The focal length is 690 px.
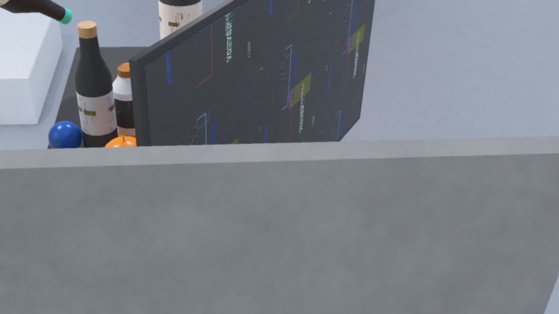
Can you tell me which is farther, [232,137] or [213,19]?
[232,137]

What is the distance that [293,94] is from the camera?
862mm

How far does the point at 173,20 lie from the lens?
54.60 inches

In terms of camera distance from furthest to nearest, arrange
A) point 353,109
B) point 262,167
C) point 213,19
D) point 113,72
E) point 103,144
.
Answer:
point 113,72, point 103,144, point 353,109, point 213,19, point 262,167

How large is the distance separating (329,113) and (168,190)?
59.5cm

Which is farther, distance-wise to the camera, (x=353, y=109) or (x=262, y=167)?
(x=353, y=109)

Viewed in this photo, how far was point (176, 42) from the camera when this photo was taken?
0.594 m

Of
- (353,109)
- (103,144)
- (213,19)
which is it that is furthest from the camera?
(103,144)

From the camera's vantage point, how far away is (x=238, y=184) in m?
0.437

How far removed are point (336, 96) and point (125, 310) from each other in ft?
1.937

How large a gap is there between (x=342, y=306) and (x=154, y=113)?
22.9 cm

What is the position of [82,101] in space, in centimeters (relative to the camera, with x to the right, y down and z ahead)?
(-32.8, -9.2, 115.3)

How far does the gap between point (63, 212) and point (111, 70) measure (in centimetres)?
108.0

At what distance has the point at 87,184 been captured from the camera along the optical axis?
0.424 m

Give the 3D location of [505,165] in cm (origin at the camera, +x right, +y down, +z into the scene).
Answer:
(14.7, 0.5, 45.2)

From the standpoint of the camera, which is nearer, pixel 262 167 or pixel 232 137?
pixel 262 167

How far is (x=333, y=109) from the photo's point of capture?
1.018 meters

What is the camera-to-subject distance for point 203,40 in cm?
63.1

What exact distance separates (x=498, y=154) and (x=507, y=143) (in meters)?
0.016

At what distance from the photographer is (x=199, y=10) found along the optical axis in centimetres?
140.2

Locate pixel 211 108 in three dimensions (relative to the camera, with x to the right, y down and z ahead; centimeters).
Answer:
(-6.7, -4.8, 68.4)

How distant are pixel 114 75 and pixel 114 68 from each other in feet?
0.102

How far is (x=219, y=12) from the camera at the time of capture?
64.2cm
